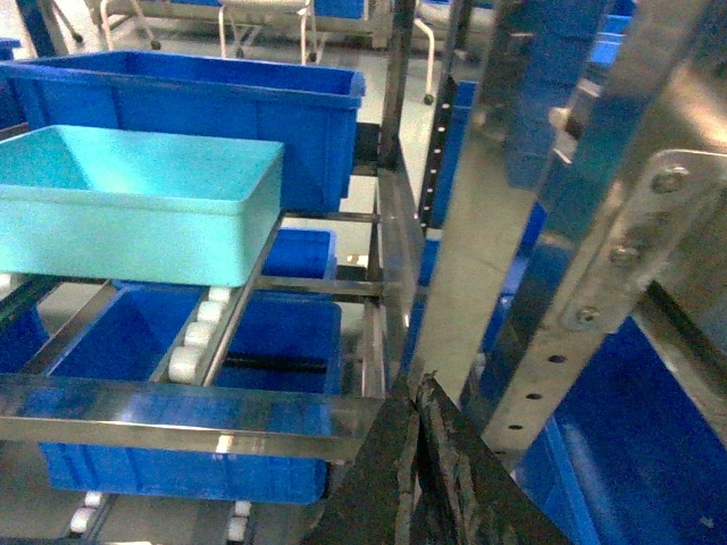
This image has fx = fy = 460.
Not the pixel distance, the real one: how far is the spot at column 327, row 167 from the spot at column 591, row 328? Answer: 471 mm
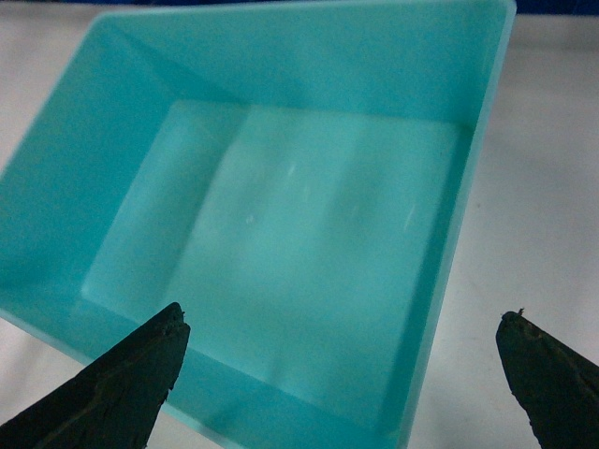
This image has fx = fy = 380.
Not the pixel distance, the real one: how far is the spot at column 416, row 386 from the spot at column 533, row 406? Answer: 60 mm
